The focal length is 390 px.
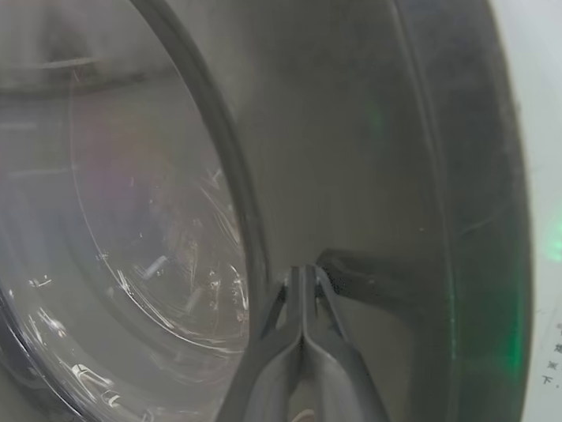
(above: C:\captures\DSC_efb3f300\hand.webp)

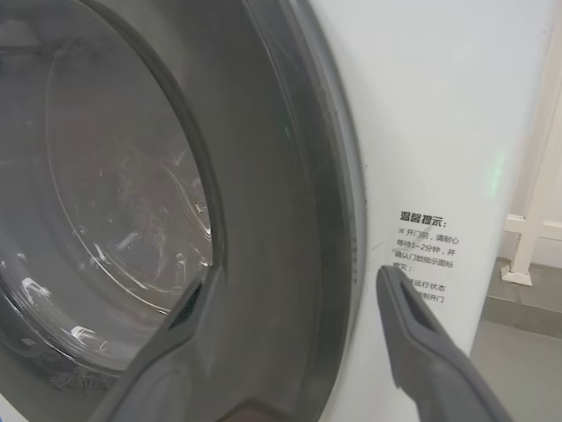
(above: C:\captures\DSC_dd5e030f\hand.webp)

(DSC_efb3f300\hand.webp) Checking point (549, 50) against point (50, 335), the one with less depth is point (549, 50).
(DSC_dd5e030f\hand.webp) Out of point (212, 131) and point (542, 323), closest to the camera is point (212, 131).
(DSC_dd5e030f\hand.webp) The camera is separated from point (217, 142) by 19 cm.
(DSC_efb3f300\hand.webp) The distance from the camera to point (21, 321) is 30 cm.
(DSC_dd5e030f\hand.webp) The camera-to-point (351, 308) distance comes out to 18 cm.
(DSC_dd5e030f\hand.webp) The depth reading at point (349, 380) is 23 cm.
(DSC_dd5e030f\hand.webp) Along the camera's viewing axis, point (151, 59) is 20 cm out.
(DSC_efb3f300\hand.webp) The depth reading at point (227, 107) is 11 cm.
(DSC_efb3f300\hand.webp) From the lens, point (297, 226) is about 11 cm away.
